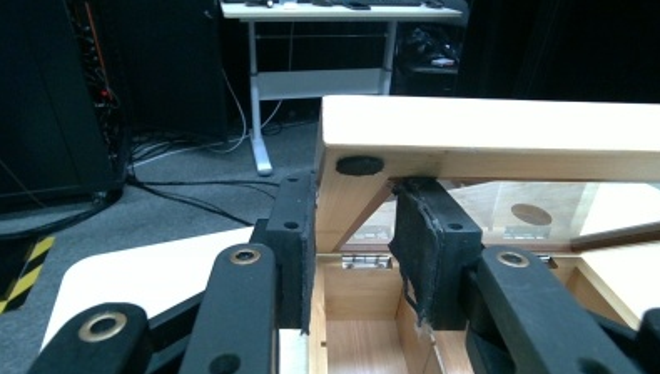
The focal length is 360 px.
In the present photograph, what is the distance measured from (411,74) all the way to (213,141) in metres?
1.186

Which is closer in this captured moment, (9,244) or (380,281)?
(380,281)

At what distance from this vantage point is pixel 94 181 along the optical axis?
1.432 m

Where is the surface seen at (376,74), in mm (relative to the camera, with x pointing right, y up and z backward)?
(268, 646, -2074)

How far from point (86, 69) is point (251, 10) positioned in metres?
0.667

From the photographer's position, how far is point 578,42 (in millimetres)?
1343

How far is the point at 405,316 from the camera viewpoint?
293 millimetres

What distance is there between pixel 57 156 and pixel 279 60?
1.087 metres

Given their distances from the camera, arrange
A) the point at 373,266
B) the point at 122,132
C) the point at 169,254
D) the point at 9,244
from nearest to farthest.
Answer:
1. the point at 373,266
2. the point at 169,254
3. the point at 9,244
4. the point at 122,132

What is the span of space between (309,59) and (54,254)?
1436 mm

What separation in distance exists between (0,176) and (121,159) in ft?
1.353

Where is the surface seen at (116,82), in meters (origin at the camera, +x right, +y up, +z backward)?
(-1.070, 0.523, -1.787)

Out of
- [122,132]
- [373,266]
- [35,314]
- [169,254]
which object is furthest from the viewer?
[122,132]

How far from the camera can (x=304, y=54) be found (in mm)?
1918

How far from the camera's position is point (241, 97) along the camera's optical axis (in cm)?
198.4

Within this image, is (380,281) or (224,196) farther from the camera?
(224,196)

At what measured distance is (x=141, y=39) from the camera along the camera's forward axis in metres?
1.685

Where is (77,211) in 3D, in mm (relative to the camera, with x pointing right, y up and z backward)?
(-1006, -97, -1426)

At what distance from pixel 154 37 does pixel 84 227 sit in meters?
0.912

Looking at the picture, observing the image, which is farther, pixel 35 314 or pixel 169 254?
pixel 35 314

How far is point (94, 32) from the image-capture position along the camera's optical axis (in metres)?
1.578

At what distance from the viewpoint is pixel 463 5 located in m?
1.867

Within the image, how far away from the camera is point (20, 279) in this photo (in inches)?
44.82
